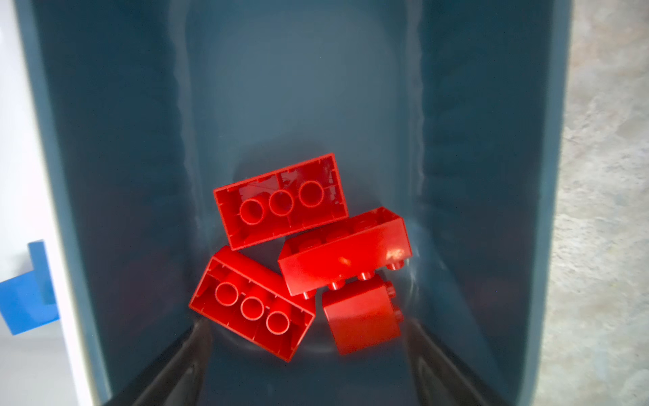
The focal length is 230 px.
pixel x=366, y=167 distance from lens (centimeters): 13
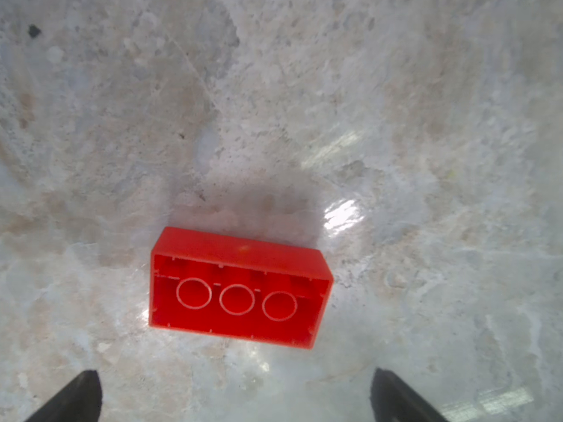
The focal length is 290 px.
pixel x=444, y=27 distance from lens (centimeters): 10
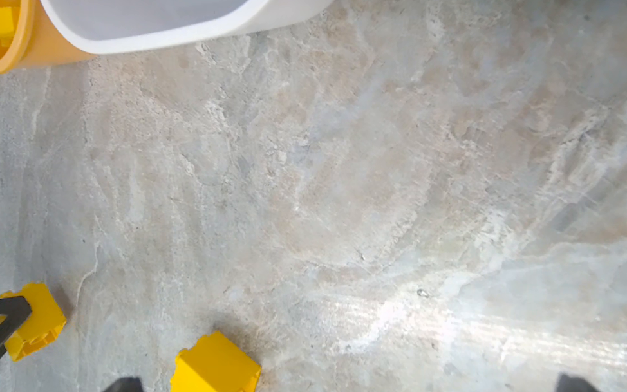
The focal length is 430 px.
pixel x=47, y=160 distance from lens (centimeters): 36
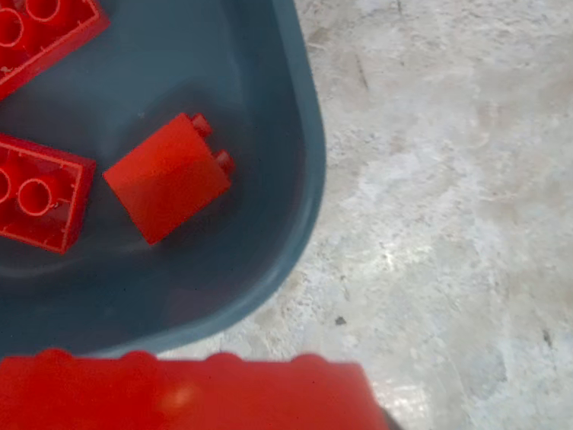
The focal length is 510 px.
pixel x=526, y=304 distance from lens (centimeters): 23
